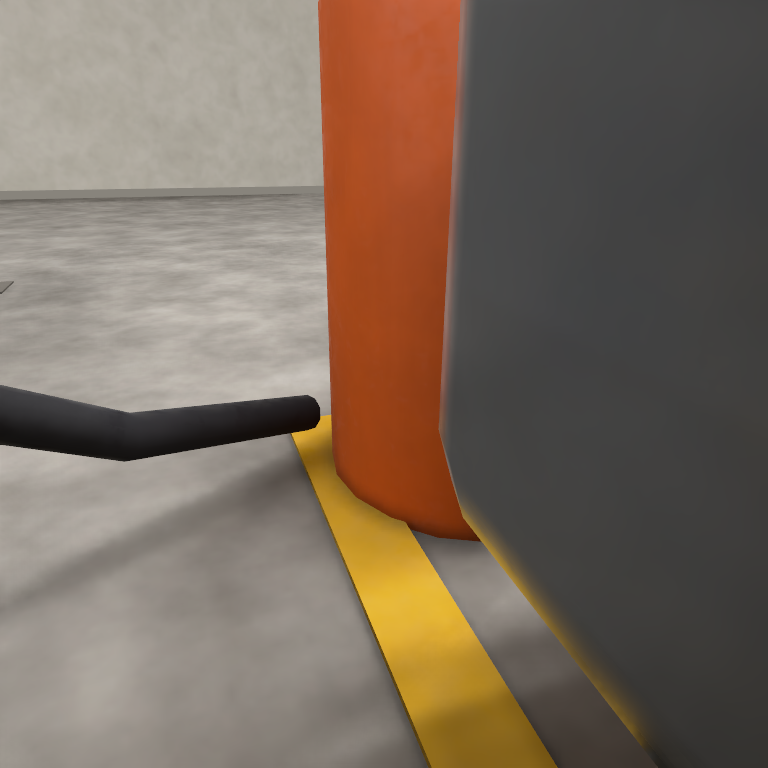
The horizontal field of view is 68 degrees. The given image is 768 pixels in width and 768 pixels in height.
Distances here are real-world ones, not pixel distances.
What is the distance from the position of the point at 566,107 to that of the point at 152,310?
208.5 centimetres

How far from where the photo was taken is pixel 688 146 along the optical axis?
0.222 metres

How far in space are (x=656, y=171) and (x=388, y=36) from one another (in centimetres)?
56.6

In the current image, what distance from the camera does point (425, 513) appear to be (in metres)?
0.913

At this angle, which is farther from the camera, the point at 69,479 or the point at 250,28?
the point at 250,28

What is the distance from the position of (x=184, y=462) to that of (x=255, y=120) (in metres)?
7.533

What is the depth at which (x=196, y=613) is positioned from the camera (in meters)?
0.768

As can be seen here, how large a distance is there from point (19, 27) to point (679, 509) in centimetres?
855.0

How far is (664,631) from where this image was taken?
0.876ft

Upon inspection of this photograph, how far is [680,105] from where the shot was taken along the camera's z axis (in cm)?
22.3

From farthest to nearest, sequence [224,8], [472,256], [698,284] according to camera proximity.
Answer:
[224,8]
[472,256]
[698,284]

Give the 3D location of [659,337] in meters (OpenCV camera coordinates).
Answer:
(0.121, -0.020, 0.248)

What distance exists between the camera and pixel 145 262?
9.720ft

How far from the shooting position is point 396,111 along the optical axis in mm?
708

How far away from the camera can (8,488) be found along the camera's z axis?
103.9cm

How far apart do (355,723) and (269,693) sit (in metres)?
0.108

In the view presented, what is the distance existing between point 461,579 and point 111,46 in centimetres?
807.3

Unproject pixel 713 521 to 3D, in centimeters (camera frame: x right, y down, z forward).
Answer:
(13.6, 5.7, 23.3)

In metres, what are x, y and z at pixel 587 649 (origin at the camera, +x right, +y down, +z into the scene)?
(0.122, 0.160, 0.341)

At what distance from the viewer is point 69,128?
272.74 inches

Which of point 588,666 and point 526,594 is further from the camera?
point 526,594

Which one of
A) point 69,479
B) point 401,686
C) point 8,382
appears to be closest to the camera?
point 401,686

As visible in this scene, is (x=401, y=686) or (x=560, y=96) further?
(x=401, y=686)
